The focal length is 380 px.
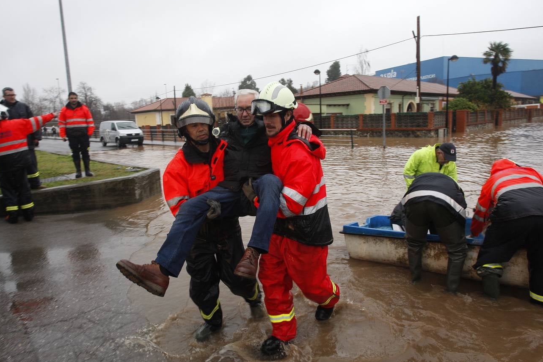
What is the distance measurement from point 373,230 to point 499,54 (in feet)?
130

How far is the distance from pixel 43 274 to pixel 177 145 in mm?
20247

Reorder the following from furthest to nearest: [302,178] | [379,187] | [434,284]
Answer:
[379,187], [434,284], [302,178]

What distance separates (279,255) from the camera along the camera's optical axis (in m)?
3.03

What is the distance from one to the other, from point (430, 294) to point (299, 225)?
1977mm

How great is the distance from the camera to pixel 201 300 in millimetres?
3128

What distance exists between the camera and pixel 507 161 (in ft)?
13.2

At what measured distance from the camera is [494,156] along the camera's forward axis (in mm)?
14056

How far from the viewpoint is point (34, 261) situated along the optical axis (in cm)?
482

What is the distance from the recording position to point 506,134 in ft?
83.3

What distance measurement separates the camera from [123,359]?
114 inches

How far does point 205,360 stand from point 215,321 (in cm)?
38

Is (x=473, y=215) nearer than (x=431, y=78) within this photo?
Yes

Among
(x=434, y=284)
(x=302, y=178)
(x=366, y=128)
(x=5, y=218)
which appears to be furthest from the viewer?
(x=366, y=128)

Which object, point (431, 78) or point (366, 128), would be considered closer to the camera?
point (366, 128)

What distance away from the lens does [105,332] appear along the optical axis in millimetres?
3254

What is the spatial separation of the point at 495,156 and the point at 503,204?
40.4 feet

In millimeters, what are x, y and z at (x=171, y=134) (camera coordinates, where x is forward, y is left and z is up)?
(29072, 7791, 3617)

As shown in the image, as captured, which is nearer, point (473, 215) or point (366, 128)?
point (473, 215)

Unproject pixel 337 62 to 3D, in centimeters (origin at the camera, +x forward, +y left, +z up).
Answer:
(7757, -1364, 2451)

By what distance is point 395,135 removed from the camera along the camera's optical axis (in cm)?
2572

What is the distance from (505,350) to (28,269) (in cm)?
507

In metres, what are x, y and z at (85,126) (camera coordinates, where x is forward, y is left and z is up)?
(8.35, 4.16, 1.21)
